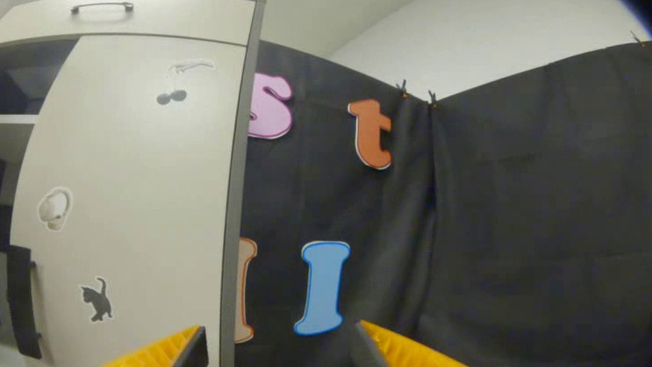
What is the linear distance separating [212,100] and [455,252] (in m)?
0.906

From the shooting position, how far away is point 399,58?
4.924ft

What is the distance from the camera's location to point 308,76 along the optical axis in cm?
87.9

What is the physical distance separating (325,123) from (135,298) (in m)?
0.739

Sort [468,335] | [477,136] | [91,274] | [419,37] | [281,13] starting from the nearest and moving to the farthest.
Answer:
1. [91,274]
2. [468,335]
3. [477,136]
4. [419,37]
5. [281,13]

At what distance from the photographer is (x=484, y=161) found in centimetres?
89.6

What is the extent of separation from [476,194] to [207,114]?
890mm

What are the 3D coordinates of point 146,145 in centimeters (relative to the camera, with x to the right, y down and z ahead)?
(-19.5, -5.2, 27.0)

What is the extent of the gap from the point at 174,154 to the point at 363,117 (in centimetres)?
74.0

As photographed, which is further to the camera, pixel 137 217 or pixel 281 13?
pixel 281 13

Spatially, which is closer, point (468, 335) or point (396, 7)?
point (468, 335)

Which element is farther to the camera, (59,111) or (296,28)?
(296,28)

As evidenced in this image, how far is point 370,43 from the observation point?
5.710 feet

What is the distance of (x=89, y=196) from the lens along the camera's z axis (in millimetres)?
224

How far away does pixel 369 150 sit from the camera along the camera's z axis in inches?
35.91

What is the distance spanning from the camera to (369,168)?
902 mm

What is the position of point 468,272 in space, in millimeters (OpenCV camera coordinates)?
(489, 317, 837)

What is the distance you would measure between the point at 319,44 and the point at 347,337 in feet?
7.000

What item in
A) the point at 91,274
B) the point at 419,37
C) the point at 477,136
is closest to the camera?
the point at 91,274

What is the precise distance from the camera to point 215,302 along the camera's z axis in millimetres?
268

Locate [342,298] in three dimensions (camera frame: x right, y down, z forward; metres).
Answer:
(0.058, 0.383, 0.790)

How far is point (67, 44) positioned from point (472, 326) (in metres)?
1.263

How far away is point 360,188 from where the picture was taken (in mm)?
874
